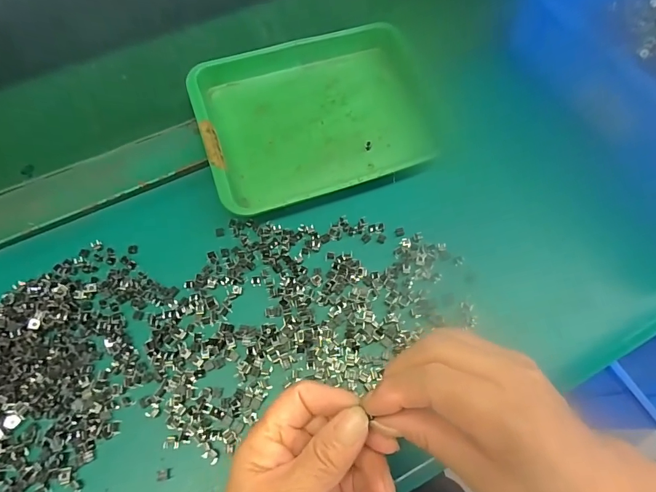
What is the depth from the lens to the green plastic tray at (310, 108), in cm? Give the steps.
Edges: (204, 147), (417, 83)
Physical size parallel to the image plane ≈ 20.8 cm
Size in the image = √((417 - 204)² + (147 - 83)²) = 222 px
Focal length ≈ 400 px
Depth = focal length · physical size / size in the image = 400 · 20.8 / 222 = 37.5 cm
